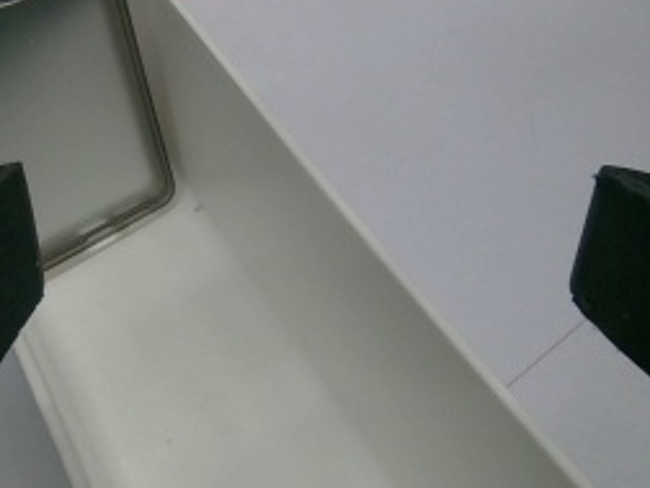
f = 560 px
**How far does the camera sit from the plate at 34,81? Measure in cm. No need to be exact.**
20 centimetres

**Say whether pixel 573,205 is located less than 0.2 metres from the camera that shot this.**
no

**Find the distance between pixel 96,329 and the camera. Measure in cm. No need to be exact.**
22 centimetres

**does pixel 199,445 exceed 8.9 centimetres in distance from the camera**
yes

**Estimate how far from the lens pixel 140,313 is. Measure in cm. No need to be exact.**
23 centimetres

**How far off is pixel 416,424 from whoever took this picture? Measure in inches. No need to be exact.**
7 inches

